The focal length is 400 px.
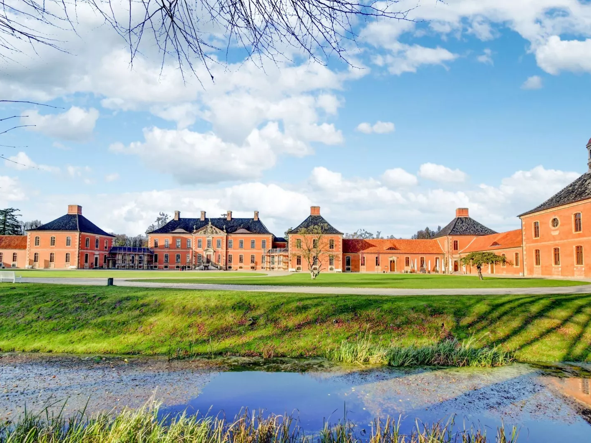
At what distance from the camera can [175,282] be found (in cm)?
2159

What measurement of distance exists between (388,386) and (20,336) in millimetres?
9826

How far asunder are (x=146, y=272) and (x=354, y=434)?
4031 centimetres

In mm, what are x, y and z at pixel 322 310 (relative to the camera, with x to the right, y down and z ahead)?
(798, 2636, 11822)

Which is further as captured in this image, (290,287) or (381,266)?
(381,266)

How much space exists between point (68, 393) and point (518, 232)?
4197cm

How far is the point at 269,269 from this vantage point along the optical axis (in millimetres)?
58838

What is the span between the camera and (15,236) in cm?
5913

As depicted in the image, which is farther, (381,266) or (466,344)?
(381,266)

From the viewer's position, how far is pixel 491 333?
1052 cm

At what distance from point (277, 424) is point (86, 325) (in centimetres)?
840

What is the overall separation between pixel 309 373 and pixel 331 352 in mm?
1523

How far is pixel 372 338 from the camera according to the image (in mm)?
10422

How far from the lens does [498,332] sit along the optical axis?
10545mm

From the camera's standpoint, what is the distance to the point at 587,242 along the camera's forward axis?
26.9 metres

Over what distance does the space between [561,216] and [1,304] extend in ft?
113

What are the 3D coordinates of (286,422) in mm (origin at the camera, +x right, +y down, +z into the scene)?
(-118, 2665, 5318)

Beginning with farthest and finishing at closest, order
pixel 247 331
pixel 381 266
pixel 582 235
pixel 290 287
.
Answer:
pixel 381 266 → pixel 582 235 → pixel 290 287 → pixel 247 331

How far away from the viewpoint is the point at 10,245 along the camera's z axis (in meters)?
58.4

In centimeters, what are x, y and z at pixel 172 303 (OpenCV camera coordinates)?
(-385, 257, 1274)

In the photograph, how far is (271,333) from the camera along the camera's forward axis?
10791 millimetres

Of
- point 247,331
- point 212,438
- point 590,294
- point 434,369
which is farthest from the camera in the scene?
point 590,294

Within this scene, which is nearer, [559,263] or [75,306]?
[75,306]
